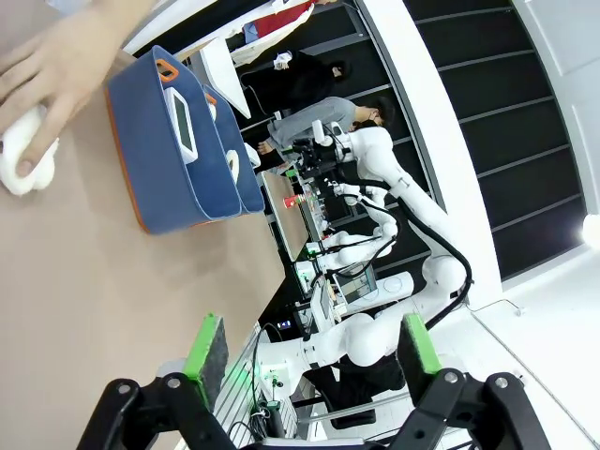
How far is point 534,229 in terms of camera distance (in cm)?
400.1

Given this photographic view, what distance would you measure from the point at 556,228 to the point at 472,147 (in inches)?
71.49

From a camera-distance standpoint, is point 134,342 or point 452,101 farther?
point 452,101

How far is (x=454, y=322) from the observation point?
4023 millimetres

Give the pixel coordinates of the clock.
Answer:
(180, 123)

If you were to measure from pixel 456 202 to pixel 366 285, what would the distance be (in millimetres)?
1794

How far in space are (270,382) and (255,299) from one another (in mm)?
347

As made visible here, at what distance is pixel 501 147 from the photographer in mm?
3923

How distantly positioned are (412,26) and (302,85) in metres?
2.391

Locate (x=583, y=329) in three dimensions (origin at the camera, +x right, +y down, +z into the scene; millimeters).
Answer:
(2964, 1039, 2538)

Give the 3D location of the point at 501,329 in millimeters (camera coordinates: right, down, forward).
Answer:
(2352, 1162, 3372)

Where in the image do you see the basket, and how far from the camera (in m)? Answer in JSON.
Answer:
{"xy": [151, 159], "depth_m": 0.414}

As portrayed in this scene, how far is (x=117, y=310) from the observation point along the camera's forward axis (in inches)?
12.95

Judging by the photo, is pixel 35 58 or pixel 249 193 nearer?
pixel 35 58

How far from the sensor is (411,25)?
3.873m

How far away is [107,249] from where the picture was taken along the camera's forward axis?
1.135 ft

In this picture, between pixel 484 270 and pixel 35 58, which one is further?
pixel 484 270

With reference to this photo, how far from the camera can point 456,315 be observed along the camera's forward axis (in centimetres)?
415.0

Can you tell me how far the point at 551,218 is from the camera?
3949 millimetres
